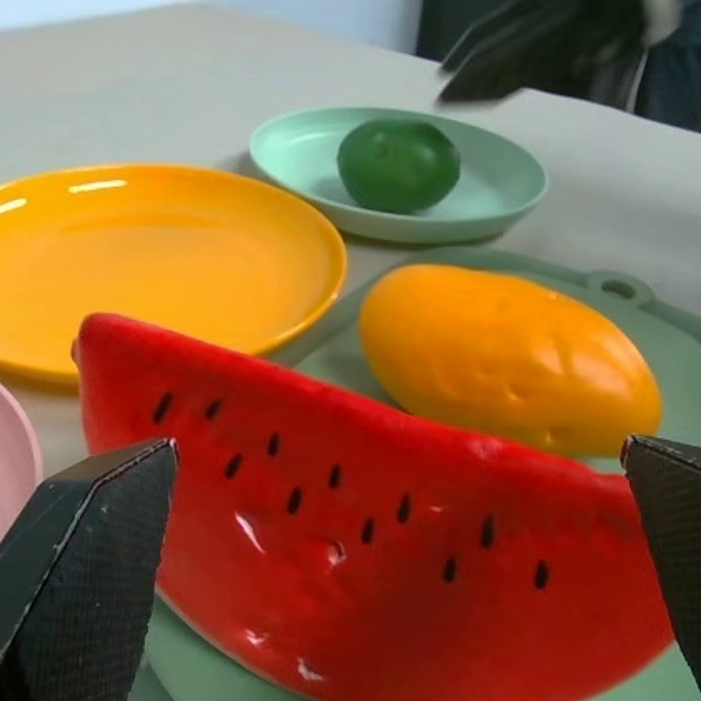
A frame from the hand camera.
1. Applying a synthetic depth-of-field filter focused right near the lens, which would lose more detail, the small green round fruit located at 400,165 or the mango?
the small green round fruit
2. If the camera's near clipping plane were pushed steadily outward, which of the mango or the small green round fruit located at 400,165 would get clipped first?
the mango
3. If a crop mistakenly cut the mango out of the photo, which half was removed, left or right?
right
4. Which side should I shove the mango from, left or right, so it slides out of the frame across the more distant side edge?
right
